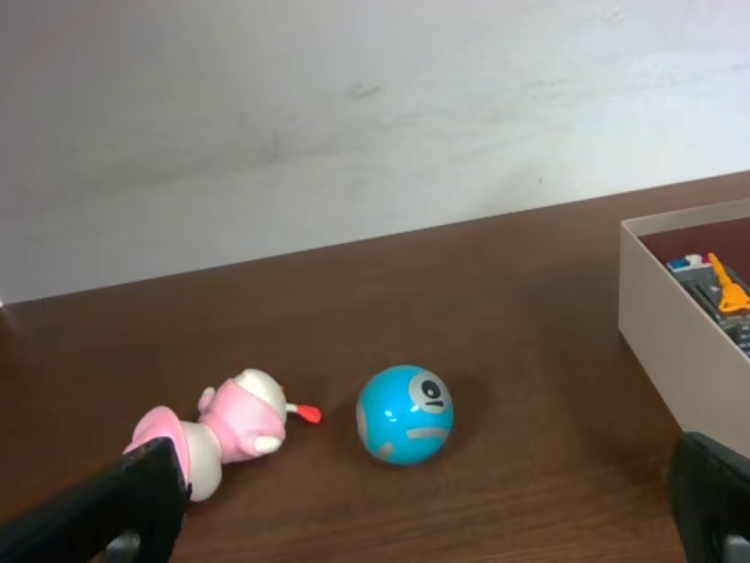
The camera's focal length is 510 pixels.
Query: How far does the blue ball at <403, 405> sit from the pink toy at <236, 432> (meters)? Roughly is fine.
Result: ~0.12 m
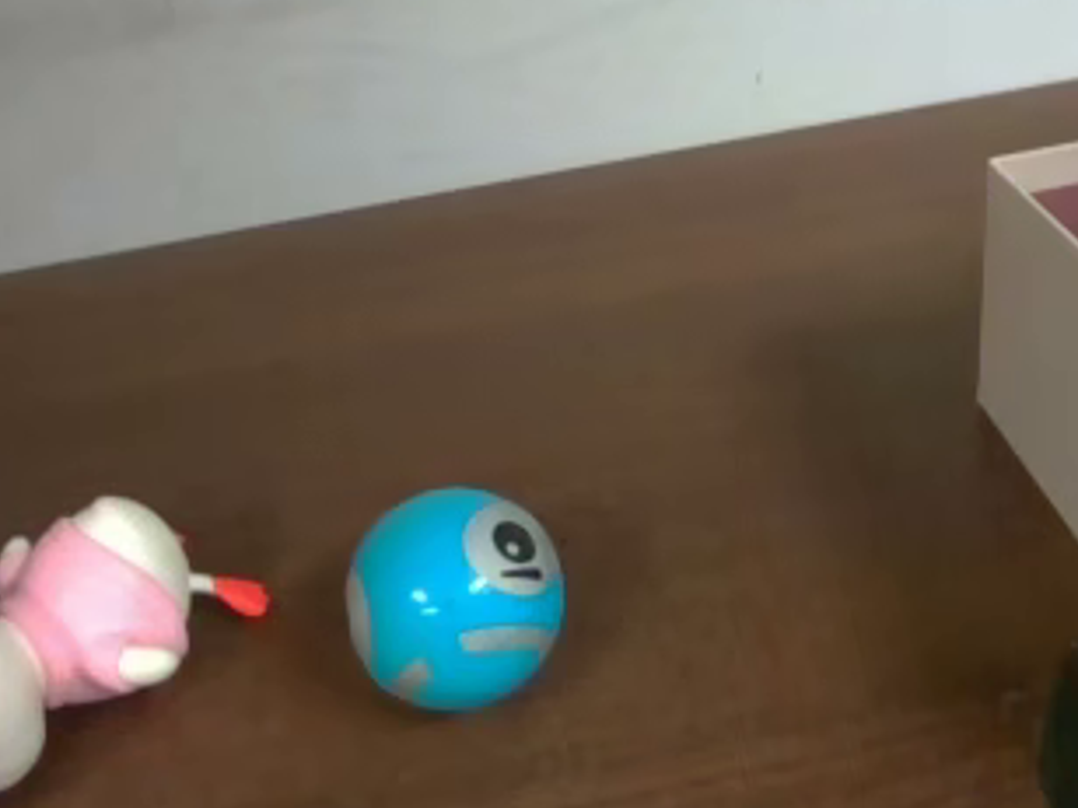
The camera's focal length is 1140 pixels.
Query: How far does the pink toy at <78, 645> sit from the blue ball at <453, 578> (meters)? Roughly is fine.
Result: ~0.12 m
